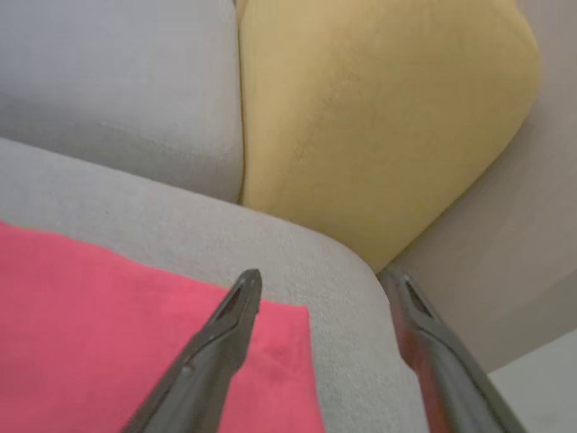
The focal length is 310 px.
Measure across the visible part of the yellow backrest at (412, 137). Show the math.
Real span ≈ 41.3 cm
Endpoints: (243, 137), (513, 137)
Span in pixels = 513 − 243 = 270 px
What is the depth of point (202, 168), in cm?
45.0
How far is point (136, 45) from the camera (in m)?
0.47
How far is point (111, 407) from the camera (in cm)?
11.8
